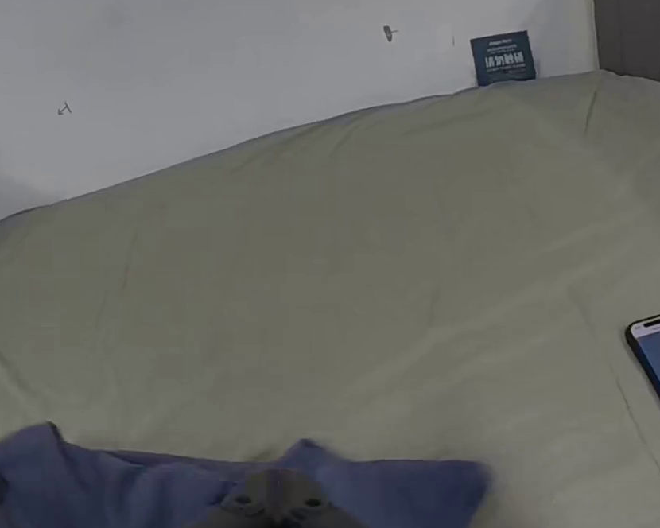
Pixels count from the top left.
Out of the spot at (201, 68) and the spot at (313, 425), closest to the camera is the spot at (313, 425).
The distance from the camera to the spot at (436, 354) minus the distance to the spot at (537, 416) comes out to 0.082 metres.
Going straight from the spot at (313, 425) to the spot at (102, 311) covers 0.424 metres.
Between the spot at (102, 311) and the spot at (199, 329), the one more in the foreground is the spot at (199, 329).
The estimated distance from the spot at (220, 308) to the spot at (436, 354) is 0.288 metres.
The camera is separated from the spot at (220, 308) by 0.576 metres.
Straight-line distance, the spot at (201, 68) to the spot at (199, 329): 0.879 metres.
